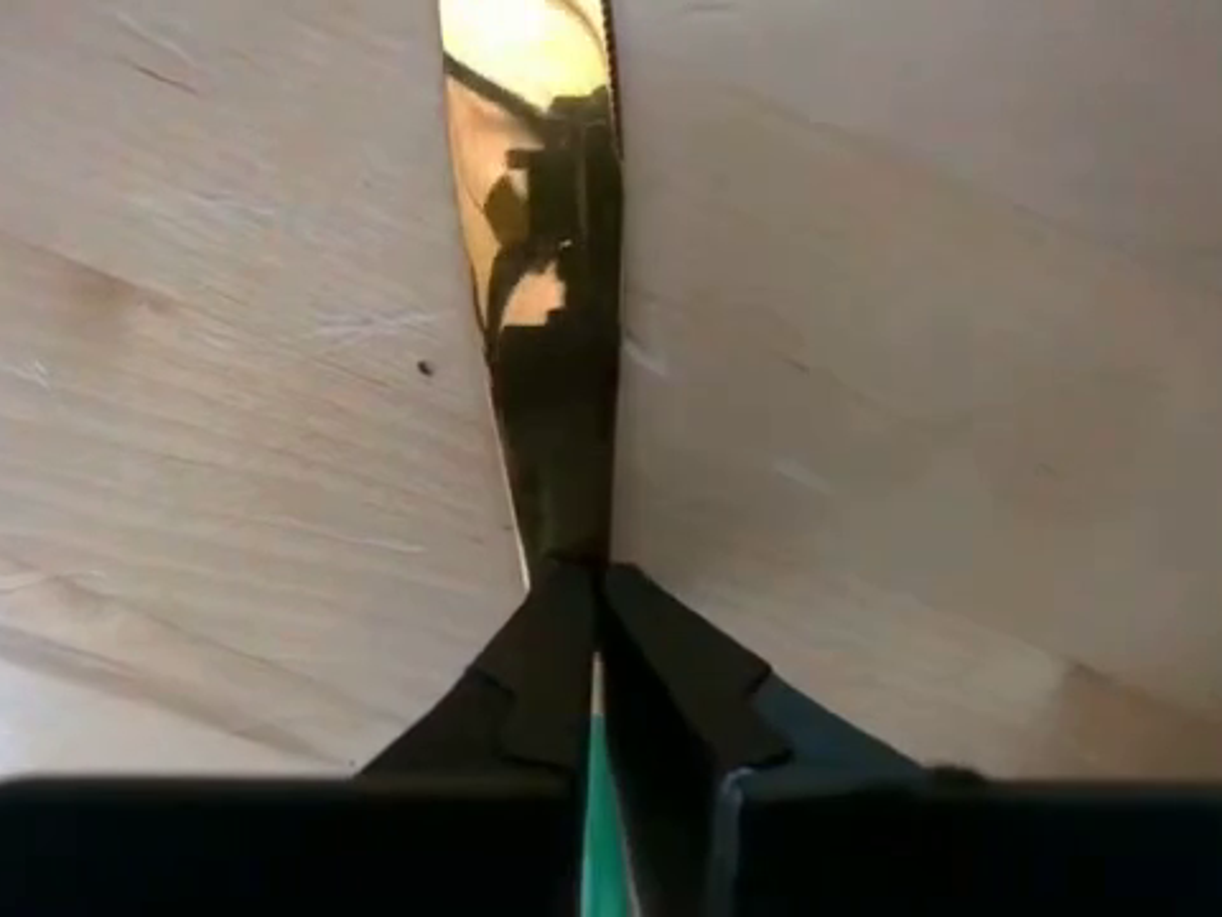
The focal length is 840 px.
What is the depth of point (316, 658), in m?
0.109
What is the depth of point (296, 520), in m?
0.105
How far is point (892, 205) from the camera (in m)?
0.087
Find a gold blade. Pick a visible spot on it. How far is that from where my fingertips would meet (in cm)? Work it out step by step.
Where the fingertips would meet: pixel (600, 598), depth ≈ 10.9 cm
Gold blade: pixel (528, 47), depth ≈ 8.5 cm
Ahead = object depth - fingertip depth = 8.5 - 10.9 = -2.4 cm
Right of the fingertips ≈ -1.0 cm
Down from the fingertips ≈ -6.0 cm
Straight-line distance = sqrt(ahead^2 + right^2 + down^2) = sqrt((-2.4)^2 + (-1.0)^2 + (-6.0)^2) = 6.5 cm
